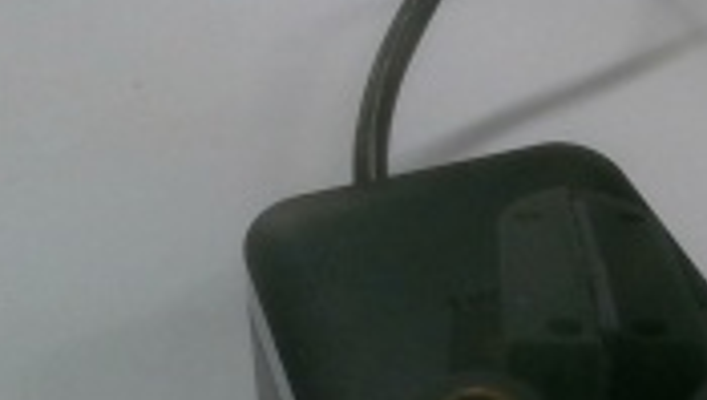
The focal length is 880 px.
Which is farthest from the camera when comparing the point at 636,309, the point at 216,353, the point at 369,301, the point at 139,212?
the point at 139,212

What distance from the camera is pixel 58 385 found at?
17.6 centimetres

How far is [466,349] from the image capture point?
3.45 inches

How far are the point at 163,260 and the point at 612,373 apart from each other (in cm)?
13.7

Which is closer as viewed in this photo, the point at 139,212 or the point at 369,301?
the point at 369,301

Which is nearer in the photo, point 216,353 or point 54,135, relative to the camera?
point 216,353

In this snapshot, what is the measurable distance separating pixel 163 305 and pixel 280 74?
0.262 feet

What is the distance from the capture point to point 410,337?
0.303 ft

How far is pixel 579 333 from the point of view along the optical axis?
0.253 ft

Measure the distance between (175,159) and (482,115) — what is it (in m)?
0.079

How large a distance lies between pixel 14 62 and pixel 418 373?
0.614 feet

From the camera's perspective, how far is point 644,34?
26.3cm

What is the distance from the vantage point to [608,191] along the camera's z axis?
0.114 meters

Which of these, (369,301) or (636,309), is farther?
(369,301)

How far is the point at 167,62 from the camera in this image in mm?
245

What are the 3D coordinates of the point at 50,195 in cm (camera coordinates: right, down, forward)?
(-6.7, -0.1, 21.1)

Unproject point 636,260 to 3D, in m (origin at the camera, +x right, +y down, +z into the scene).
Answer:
(0.029, 0.006, 0.087)

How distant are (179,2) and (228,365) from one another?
4.99 inches

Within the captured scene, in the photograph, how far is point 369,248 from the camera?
4.30 inches

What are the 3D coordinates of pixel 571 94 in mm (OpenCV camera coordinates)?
(62, -30, 242)

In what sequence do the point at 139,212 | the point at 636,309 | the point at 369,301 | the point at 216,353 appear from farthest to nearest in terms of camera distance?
the point at 139,212
the point at 216,353
the point at 369,301
the point at 636,309

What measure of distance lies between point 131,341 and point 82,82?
3.32 inches

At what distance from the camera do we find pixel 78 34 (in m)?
0.253
